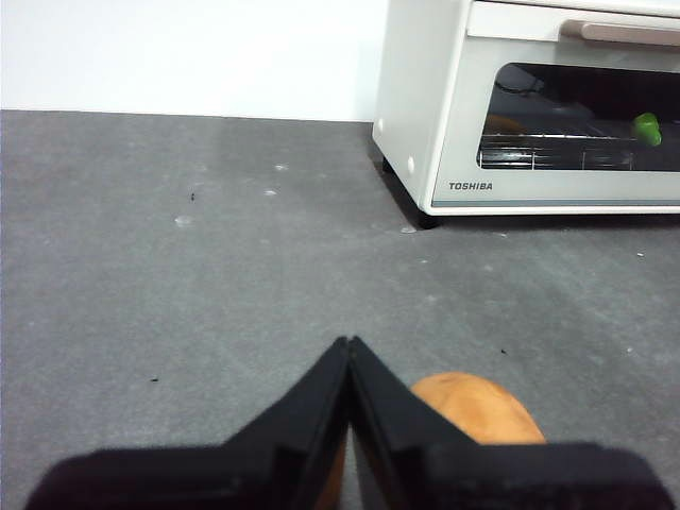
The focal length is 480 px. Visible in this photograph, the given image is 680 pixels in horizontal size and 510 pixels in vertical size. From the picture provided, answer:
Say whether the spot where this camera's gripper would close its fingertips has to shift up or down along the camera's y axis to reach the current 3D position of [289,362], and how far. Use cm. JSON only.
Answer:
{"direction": "down", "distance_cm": 3.7}

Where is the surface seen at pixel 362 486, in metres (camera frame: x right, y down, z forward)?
(0.003, 0.050, 0.106)

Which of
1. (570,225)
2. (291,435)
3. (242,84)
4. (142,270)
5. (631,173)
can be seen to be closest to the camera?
(291,435)

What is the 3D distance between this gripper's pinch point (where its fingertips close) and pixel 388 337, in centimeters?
20.7

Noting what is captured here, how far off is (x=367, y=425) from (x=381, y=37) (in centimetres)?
70.9

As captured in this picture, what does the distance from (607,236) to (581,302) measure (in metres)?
0.14

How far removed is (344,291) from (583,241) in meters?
0.26

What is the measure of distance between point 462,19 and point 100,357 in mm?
331

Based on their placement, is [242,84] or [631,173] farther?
[242,84]

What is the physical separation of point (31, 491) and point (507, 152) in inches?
15.49

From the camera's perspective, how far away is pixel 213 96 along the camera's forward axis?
0.70 meters

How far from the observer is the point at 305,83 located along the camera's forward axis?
2.353 feet

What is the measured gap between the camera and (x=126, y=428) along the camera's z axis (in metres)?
0.25

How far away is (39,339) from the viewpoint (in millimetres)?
296

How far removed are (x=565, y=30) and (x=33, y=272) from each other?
16.88 inches

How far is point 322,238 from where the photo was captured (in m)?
0.43

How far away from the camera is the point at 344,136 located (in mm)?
689

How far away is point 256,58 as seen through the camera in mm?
686

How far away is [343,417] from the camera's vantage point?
0.358 feet

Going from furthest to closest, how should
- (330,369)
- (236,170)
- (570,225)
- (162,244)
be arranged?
(236,170) → (570,225) → (162,244) → (330,369)

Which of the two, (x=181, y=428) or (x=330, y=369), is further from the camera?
(x=181, y=428)

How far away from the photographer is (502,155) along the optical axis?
1.362ft

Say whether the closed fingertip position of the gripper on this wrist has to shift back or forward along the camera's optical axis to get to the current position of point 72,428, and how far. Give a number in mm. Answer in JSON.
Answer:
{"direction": "forward", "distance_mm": 123}

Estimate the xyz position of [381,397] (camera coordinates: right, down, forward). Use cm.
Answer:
(0.7, 2.8, 9.4)

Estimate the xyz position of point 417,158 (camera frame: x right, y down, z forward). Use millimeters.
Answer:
(63, -88, 439)

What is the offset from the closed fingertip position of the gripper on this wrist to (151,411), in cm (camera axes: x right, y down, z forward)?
(-10.6, 5.4, 13.6)

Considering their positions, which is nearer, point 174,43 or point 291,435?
point 291,435
